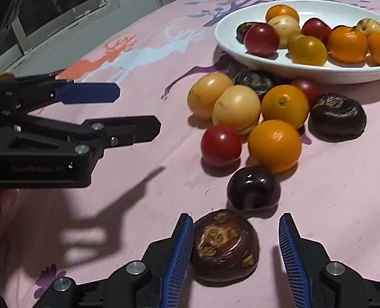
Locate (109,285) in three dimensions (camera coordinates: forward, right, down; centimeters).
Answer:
(7.1, -2.7, 4.1)

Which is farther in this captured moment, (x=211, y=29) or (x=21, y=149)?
(x=211, y=29)

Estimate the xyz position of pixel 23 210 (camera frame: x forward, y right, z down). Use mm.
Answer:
(204, -163, 53)

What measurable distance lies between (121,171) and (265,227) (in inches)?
5.04

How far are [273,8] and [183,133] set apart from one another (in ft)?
0.740

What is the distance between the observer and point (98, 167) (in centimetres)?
22.5

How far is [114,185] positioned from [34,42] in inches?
51.91

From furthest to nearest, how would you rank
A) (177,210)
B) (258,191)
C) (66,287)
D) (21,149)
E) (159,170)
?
(159,170), (177,210), (258,191), (21,149), (66,287)

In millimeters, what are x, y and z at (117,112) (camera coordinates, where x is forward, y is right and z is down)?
(282, -84, -47)

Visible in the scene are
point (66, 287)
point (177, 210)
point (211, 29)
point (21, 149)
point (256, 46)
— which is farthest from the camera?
point (211, 29)

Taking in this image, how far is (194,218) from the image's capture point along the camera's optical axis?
0.535 feet

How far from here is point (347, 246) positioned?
4.57 inches

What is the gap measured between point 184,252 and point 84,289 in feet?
0.142

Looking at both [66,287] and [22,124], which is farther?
[22,124]

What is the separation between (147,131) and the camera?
167 mm

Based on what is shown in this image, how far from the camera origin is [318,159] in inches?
6.55

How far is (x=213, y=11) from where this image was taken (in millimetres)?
482

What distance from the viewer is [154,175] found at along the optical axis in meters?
0.199

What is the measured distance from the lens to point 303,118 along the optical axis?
0.572 ft

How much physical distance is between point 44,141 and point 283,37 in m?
0.267

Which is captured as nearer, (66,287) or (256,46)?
(66,287)

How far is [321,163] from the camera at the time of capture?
0.163 m

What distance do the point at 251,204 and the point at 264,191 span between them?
1.1 cm
